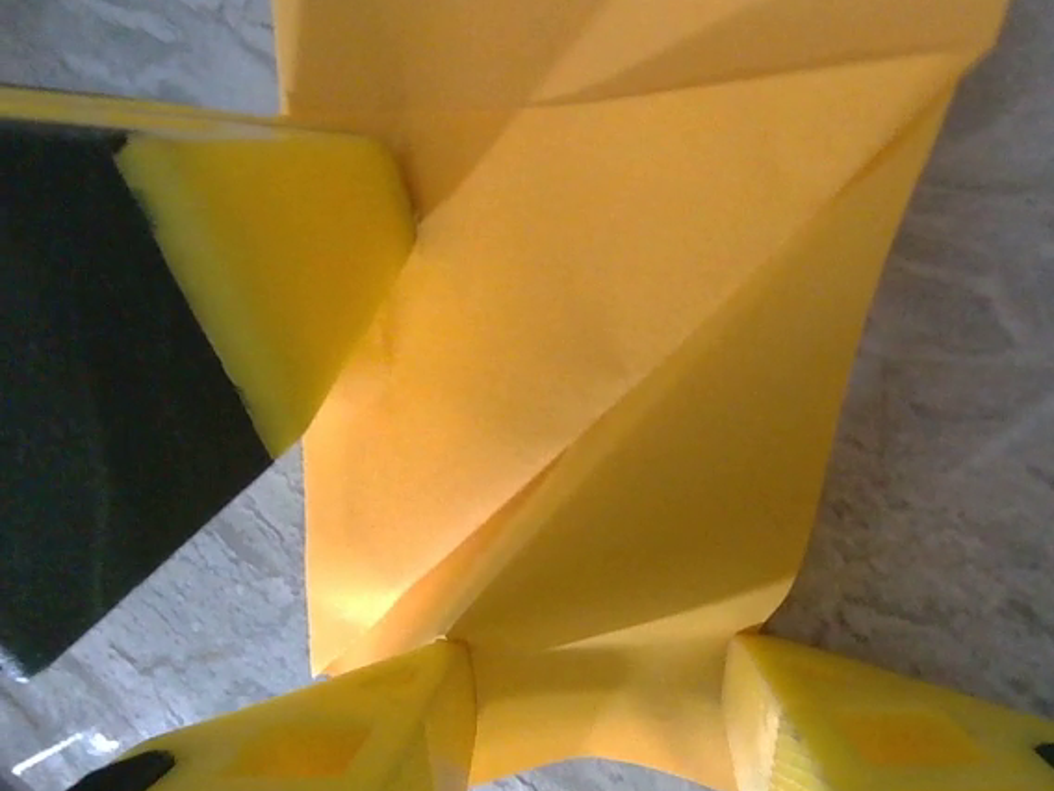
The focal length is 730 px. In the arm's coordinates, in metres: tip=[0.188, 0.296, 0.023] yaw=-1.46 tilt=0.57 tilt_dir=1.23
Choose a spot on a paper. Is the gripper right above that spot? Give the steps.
Paper: pixel (661, 153)
Where the gripper would land: (618, 660)
Offset right in the picture ≈ 0.005 m
Offset up in the picture ≈ 0.064 m
Picture right, in the arm's axes = (cos(yaw), sin(yaw)) = (cos(-1.46), sin(-1.46)) = (0.111, -0.994)
Picture up, in the arm's axes = (-sin(yaw), cos(yaw)) = (0.994, 0.111)
Move = offset right · picture right + offset up · picture up = 0.005 · (0.111, -0.994) + 0.064 · (0.994, 0.111) = (0.064, 0.002) m
Goal = tip + move = (0.188, 0.296) + (0.064, 0.002) = (0.252, 0.298) m
Length of the move = √(0.064² + 0.002²) = 0.064 m
Lined up (within 0.02 m)? 0.064 ≥ 0.02, so no
